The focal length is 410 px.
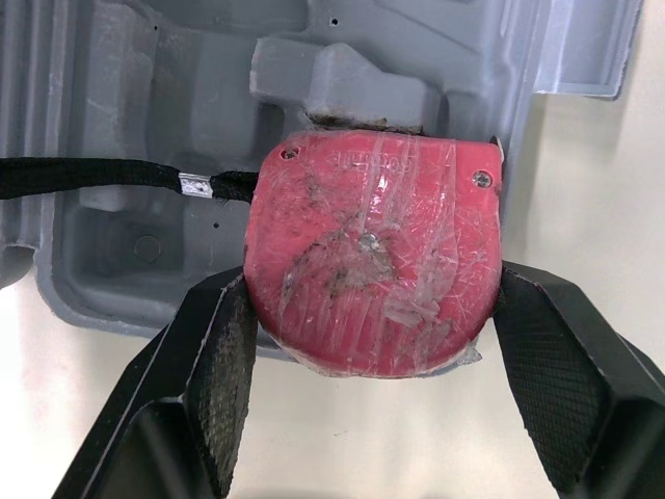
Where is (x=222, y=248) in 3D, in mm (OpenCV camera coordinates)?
(-31, -1, 111)

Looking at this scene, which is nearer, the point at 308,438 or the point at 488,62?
the point at 488,62

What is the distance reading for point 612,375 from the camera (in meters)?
0.058

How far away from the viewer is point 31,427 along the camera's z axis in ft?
0.421

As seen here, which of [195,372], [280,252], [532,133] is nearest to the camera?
[195,372]

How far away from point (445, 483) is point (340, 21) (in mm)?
139

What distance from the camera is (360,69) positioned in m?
0.097

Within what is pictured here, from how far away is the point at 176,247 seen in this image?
111 mm

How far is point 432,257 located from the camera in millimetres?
87

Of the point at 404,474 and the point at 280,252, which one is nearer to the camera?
the point at 280,252

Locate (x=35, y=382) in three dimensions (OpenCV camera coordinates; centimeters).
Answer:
(-9.4, 4.1, 12.6)

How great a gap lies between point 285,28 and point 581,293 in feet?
0.294

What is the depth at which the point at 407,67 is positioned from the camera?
4.00 inches

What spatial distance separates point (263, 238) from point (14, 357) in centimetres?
9.8

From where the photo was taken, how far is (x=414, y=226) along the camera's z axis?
0.088 m

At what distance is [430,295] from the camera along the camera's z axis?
0.086 metres

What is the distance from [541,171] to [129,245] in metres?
0.115

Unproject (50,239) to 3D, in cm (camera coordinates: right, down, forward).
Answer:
(-7.1, -0.3, 10.0)

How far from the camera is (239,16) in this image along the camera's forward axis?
0.101 meters

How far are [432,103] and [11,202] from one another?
10.7 cm

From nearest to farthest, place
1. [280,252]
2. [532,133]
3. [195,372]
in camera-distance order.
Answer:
[195,372], [280,252], [532,133]

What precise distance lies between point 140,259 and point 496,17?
0.110 m
